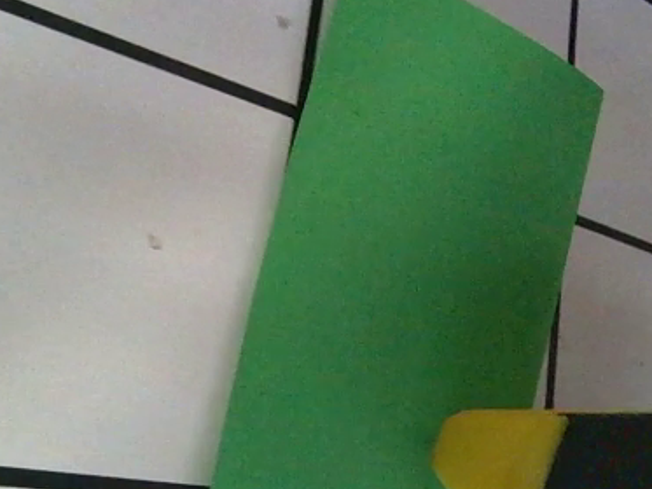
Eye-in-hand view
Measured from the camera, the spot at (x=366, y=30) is 205 mm away.
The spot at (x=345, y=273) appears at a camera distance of 186 mm.
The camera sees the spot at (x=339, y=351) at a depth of 181 mm.
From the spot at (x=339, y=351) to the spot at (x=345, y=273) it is 21 mm.
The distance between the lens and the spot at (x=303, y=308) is 178 mm.
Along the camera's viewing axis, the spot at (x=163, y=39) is 172 mm out.
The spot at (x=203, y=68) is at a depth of 176 mm.
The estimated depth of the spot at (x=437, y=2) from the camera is 221 mm.
